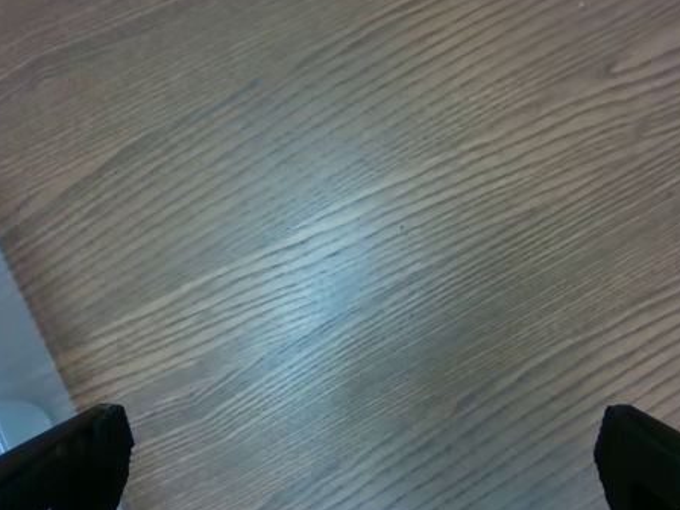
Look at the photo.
Estimate how far from the lens pixel (641, 399) is. Round it. Spell it out.
Answer: Thirty-four centimetres
Compute the depth of pixel (91, 231) in camera coordinates. Round it. Spell it out.
Answer: Thirty-eight centimetres
Is pixel (638, 325) nearer than 50 centimetres to the camera or not?
Answer: Yes
How far is pixel (284, 381) from where the picture was taken? Round it. Spell it out.
Answer: Thirty-six centimetres
What's the depth to pixel (18, 161)? Round it. Spell it out.
Answer: Thirty-nine centimetres
What distance separates pixel (11, 439) from the camera? Round it. Spell it out.
Answer: Twenty-eight centimetres
How far is pixel (509, 402) from where the picture was taken? Round it. Spell it out.
Answer: Thirty-four centimetres
Any idea how far pixel (284, 381) is from pixel (91, 231)? Round it. Spell it out.
Answer: Nineteen centimetres
